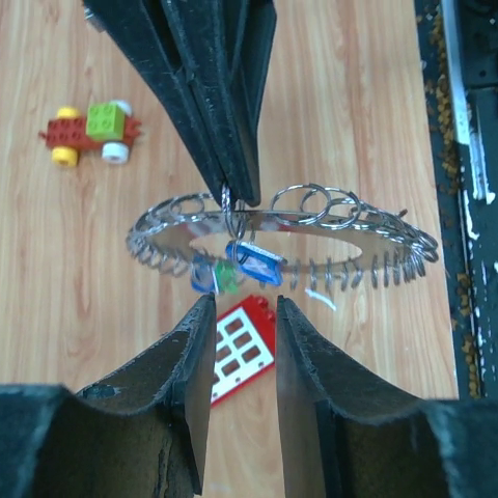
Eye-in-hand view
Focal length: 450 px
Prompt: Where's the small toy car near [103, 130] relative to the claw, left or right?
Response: Left

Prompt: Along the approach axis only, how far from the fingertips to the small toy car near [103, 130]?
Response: 12.0 inches

